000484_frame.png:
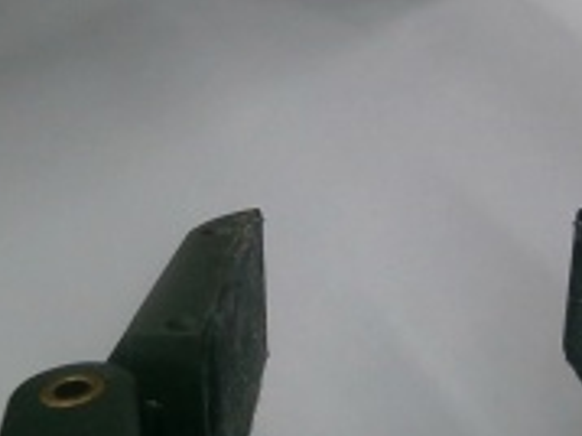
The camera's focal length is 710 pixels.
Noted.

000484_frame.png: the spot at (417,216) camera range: 202mm.
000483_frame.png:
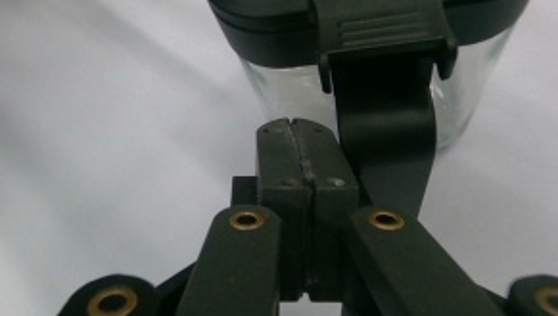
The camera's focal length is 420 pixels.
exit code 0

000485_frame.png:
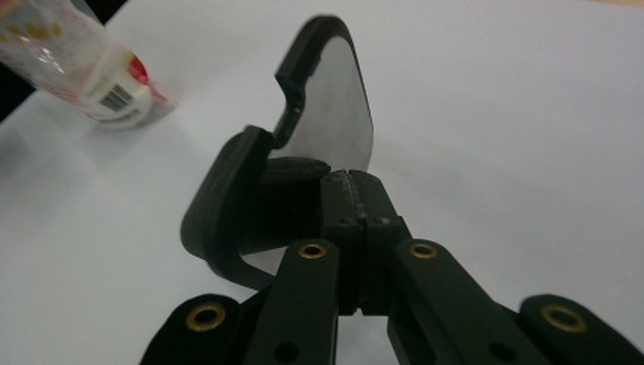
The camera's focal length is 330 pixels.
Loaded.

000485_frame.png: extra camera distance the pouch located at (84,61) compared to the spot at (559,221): 97mm.
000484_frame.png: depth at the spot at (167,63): 268mm.
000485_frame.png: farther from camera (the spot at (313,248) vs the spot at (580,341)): The spot at (313,248).
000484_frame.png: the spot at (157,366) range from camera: 72mm.
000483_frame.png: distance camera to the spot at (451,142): 152mm.
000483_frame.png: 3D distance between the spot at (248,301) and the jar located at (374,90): 45mm.
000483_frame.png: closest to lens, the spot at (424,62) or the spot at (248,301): The spot at (248,301).
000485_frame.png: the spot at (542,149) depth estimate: 206mm.
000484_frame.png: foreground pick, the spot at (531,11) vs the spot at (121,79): The spot at (531,11).
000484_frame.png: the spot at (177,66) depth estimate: 265mm.
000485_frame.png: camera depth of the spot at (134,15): 481mm.
